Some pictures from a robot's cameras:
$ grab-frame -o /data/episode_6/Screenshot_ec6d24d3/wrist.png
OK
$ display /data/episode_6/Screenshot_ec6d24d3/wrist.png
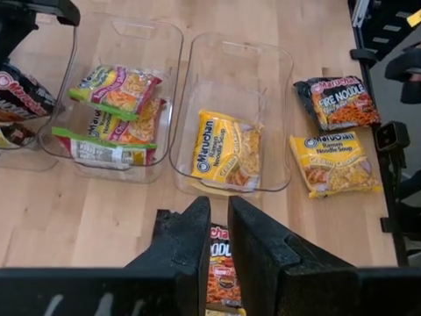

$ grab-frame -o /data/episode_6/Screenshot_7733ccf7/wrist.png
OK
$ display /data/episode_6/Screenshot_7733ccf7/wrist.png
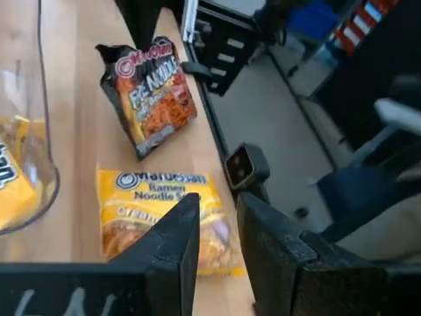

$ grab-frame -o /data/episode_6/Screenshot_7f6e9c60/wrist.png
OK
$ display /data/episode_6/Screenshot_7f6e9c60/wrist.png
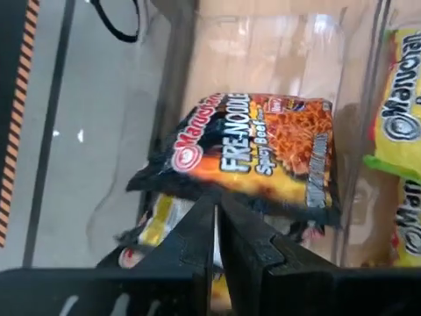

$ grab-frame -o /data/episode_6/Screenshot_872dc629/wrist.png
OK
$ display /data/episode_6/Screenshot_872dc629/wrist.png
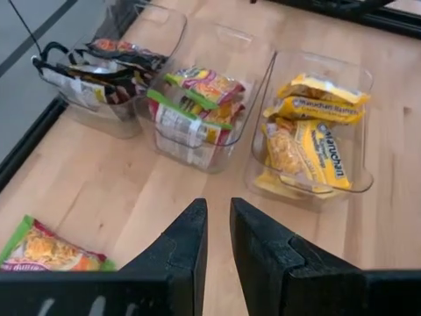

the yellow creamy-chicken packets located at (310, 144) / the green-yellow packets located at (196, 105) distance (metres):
0.192
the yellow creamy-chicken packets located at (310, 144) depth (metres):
0.449
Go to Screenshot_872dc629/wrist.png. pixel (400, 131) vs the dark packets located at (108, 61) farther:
pixel (400, 131)
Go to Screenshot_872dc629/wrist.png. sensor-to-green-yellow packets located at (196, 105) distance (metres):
0.476
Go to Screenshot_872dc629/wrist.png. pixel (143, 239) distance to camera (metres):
0.420
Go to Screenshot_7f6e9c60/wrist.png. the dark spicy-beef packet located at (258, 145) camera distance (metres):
0.189
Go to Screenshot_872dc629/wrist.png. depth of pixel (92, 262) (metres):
0.367
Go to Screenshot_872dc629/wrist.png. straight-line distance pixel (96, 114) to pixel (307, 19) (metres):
0.570
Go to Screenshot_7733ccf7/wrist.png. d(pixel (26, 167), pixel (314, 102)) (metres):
2.630
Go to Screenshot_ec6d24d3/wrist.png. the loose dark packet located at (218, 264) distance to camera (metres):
0.397
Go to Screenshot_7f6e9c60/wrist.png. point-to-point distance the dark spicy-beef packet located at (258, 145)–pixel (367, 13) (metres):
0.174
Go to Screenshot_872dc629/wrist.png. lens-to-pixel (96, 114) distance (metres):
0.464
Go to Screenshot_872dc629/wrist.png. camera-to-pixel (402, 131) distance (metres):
0.572
